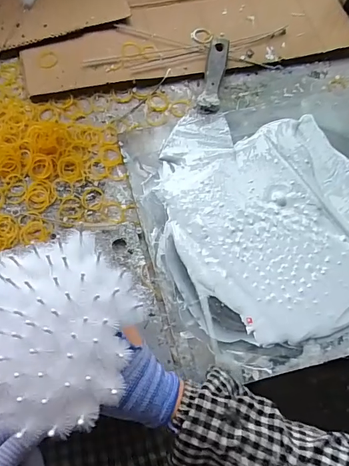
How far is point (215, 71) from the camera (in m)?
0.54
